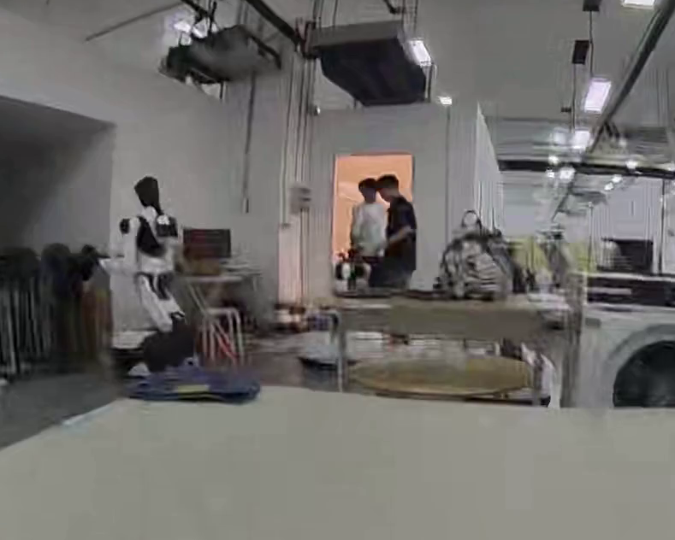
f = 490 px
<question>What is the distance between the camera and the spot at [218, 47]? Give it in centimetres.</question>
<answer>543.7cm.</answer>
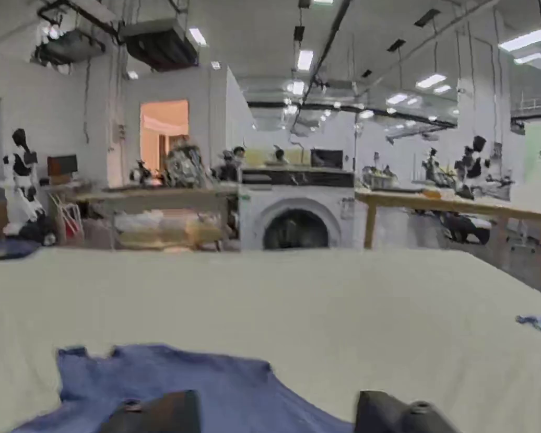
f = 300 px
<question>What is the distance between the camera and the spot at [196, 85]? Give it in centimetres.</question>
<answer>600.2cm.</answer>
